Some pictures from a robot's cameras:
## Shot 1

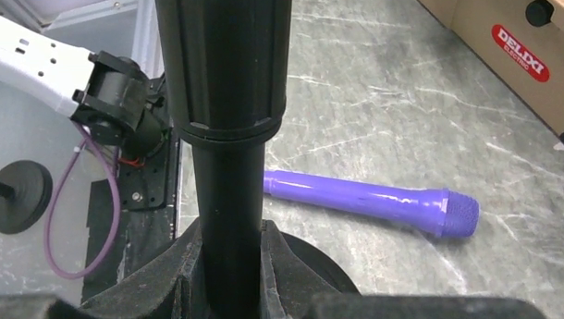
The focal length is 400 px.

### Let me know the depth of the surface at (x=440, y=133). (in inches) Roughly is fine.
19 inches

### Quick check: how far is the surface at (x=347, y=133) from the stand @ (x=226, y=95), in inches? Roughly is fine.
17 inches

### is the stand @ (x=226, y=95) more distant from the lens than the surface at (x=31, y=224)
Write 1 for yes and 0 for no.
0

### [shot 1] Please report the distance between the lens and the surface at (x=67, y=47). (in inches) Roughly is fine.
16 inches

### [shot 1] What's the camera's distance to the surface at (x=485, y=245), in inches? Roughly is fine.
17 inches

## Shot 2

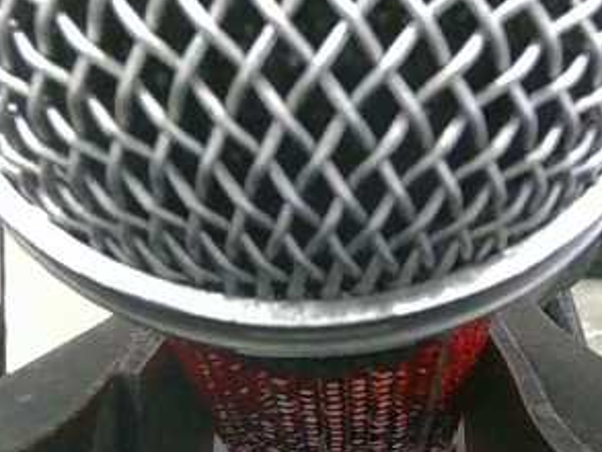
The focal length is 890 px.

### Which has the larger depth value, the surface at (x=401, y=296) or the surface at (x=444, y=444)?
the surface at (x=444, y=444)

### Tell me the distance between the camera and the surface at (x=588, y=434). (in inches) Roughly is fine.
3 inches

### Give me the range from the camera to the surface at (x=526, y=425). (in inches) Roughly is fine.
3 inches

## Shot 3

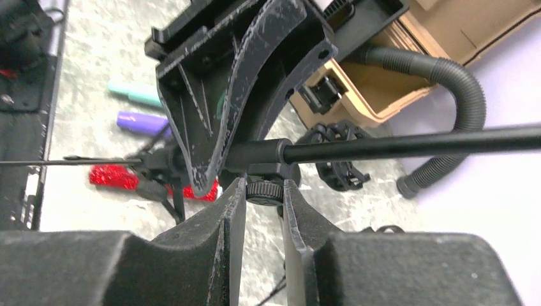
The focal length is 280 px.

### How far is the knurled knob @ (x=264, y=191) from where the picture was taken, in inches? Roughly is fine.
6 inches

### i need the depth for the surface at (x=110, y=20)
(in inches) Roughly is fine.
22 inches

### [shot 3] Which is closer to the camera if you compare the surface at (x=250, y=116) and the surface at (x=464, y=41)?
the surface at (x=250, y=116)

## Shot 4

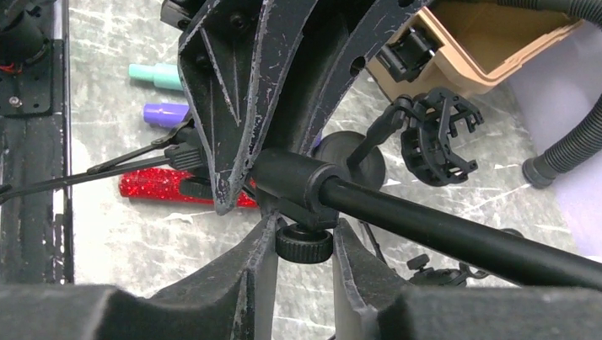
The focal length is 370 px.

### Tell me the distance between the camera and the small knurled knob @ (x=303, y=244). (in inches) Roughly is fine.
5 inches

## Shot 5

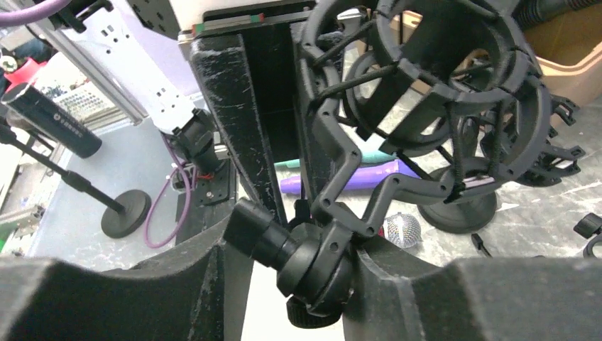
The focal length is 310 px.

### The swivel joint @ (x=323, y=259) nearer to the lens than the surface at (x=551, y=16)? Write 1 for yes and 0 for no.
1

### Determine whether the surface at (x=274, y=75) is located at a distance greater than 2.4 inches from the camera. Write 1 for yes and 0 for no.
1

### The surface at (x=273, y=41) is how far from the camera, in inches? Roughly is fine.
5 inches

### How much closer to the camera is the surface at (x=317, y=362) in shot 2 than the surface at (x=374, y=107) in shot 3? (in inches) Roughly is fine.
23 inches

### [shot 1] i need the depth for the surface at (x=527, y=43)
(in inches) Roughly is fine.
16 inches

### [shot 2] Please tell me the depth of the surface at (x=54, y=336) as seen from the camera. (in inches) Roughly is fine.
21 inches

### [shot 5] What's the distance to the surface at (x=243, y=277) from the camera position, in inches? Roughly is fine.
5 inches

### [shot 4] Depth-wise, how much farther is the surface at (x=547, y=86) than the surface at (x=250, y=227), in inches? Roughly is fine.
4 inches

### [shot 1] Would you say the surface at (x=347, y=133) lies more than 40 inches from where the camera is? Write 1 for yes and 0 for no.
0

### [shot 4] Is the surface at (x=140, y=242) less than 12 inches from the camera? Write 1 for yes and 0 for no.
0

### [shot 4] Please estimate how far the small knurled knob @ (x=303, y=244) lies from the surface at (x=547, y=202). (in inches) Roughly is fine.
24 inches

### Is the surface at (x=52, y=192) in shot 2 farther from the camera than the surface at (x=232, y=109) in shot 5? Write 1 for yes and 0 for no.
0

